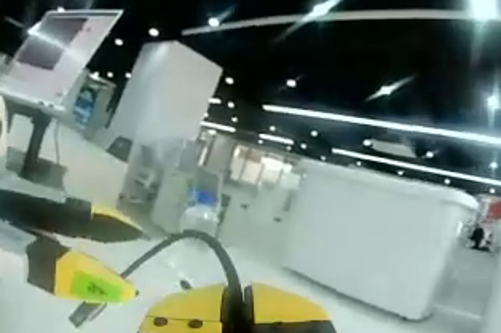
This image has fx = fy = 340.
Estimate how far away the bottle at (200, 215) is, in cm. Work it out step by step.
Actual size: about 6.3 cm
Edge pixels: (198, 230), (205, 192)
Size in the image = sqrt((205 - 198)^2 + (230 - 192)^2) = 39 px
Distance from the camera = focal length * actual size / size in the image = 340 * 6.3 / 39 = 54.9 cm
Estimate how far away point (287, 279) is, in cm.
68.9
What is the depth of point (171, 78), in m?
5.00
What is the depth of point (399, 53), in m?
3.67
